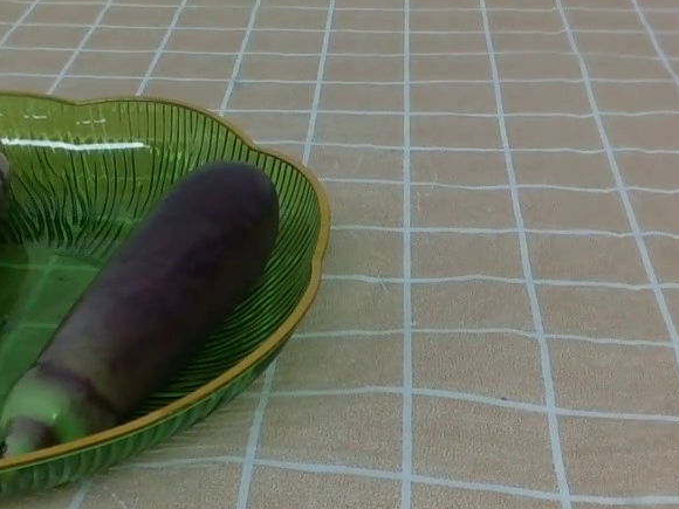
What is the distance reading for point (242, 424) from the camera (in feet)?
1.145

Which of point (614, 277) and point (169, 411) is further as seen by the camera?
point (614, 277)

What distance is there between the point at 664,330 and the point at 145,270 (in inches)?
7.67

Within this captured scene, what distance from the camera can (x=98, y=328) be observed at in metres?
0.332

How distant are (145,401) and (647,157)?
0.304 m

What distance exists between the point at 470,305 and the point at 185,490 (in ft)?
0.479

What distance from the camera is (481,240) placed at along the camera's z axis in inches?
18.11

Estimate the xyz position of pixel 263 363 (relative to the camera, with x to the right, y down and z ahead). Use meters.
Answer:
(-0.024, 0.035, 0.337)

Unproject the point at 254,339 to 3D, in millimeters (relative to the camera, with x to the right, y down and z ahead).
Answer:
(-29, 30, 366)

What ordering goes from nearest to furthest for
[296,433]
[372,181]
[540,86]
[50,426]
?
1. [50,426]
2. [296,433]
3. [372,181]
4. [540,86]

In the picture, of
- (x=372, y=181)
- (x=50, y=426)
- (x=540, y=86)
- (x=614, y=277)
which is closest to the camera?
(x=50, y=426)

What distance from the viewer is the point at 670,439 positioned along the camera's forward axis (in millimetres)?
349

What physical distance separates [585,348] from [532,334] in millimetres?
20

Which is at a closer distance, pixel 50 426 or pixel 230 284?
pixel 50 426

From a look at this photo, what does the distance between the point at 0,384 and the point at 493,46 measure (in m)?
0.399

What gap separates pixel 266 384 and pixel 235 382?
43 millimetres

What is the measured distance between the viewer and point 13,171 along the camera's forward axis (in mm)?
457

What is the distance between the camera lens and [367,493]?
12.74 inches

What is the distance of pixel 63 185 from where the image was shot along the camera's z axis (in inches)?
18.08

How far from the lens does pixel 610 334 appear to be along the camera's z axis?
1.317ft

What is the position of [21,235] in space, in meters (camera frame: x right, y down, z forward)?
(-0.136, -0.008, 0.451)

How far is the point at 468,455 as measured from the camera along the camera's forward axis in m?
0.339

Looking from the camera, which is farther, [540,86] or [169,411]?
[540,86]
